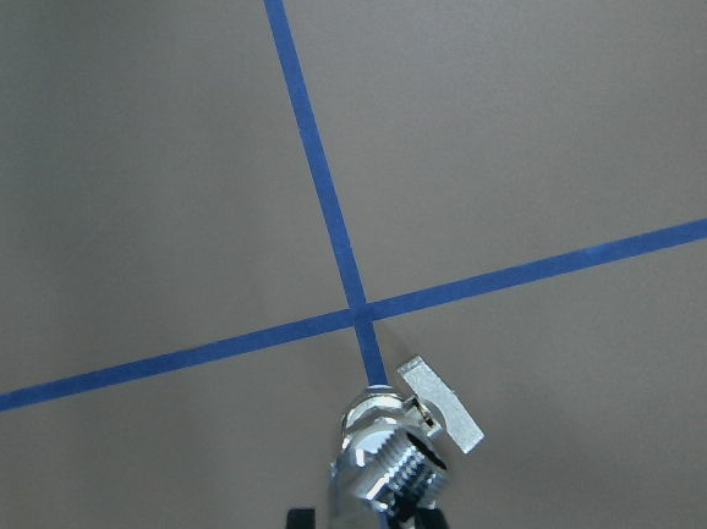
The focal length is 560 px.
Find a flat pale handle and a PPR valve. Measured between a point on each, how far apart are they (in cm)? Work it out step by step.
Flat pale handle: pixel (442, 404), depth ≈ 25.4 cm
PPR valve: pixel (395, 462), depth ≈ 17.0 cm
Offset across the image ≈ 3.4 cm
Depth offset = 25.4 - 17.0 = 8.4 cm
Distance = √(offset across the image² + depth offset²) = √(3.4² + 8.4²) = 9.1 cm
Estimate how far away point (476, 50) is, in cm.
30.3
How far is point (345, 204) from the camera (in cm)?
30.9
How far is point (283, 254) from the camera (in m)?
0.312
